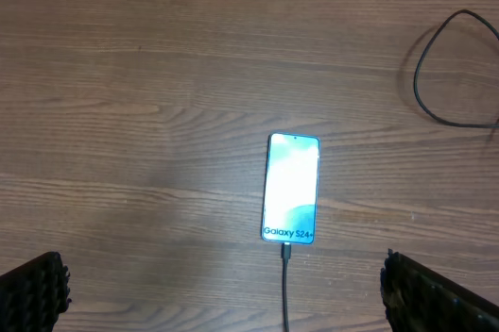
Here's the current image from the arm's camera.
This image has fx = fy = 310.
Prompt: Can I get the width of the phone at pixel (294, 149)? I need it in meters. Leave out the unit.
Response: 0.076

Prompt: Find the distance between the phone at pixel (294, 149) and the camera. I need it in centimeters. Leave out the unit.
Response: 45.4

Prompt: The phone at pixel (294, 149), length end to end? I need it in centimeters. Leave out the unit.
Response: 15.7

